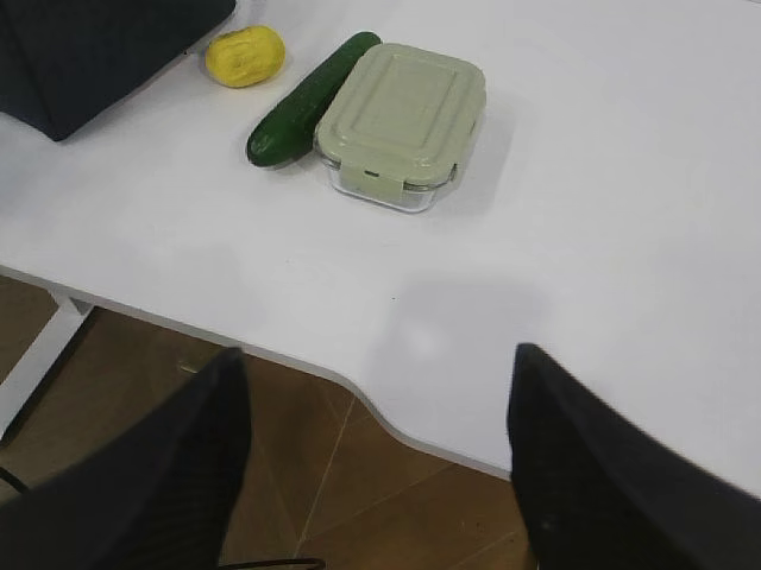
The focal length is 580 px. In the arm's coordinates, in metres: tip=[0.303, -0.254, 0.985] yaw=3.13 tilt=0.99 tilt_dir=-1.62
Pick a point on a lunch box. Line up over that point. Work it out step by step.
Lunch box: at (402, 113)
Where the gripper would land: (346, 539)
Offset right in the image ≈ 0.034 m
Offset up in the image ≈ 0.271 m
Image right, in the arm's axes = (cos(yaw), sin(yaw)) = (cos(3.13), sin(3.13)) = (-1.000, 0.012)
Image up, in the arm's axes = (-sin(yaw), cos(yaw)) = (-0.012, -1.000)
Move = offset right · image right + offset up · image up = 0.034 · (-1.000, 0.012) + 0.271 · (-0.012, -1.000) = (-0.037, -0.271) m
Target = tip + move = (0.303, -0.254) + (-0.037, -0.271) = (0.266, -0.525) m
Distance to move = √((-0.037)² + (-0.271)²) = 0.274 m
Already lined up (within 0.02 m)? 0.274 ≥ 0.02, so no
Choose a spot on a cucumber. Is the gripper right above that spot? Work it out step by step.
Cucumber: at (310, 99)
Where the gripper would land: (346, 539)
Offset right in the image ≈ -0.034 m
Offset up in the image ≈ 0.313 m
Image right, in the arm's axes = (cos(yaw), sin(yaw)) = (cos(3.13), sin(3.13)) = (-1.000, 0.012)
Image up, in the arm's axes = (-sin(yaw), cos(yaw)) = (-0.012, -1.000)
Move = offset right · image right + offset up · image up = -0.034 · (-1.000, 0.012) + 0.313 · (-0.012, -1.000) = (0.030, -0.313) m
Target = tip + move = (0.303, -0.254) + (0.030, -0.313) = (0.333, -0.567) m
Distance to move = √(0.030² + (-0.313)²) = 0.314 m
Lined up (within 0.02 m)? 0.314 ≥ 0.02, so no
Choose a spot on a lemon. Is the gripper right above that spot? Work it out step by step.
Lemon: at (244, 56)
Where the gripper would land: (346, 539)
Offset right in the image ≈ -0.092 m
Offset up in the image ≈ 0.368 m
Image right, in the arm's axes = (cos(yaw), sin(yaw)) = (cos(3.13), sin(3.13)) = (-1.000, 0.012)
Image up, in the arm's axes = (-sin(yaw), cos(yaw)) = (-0.012, -1.000)
Move = offset right · image right + offset up · image up = -0.092 · (-1.000, 0.012) + 0.368 · (-0.012, -1.000) = (0.088, -0.369) m
Target = tip + move = (0.303, -0.254) + (0.088, -0.369) = (0.391, -0.623) m
Distance to move = √(0.088² + (-0.369)²) = 0.379 m
Lined up (within 0.02 m)? 0.379 ≥ 0.02, so no
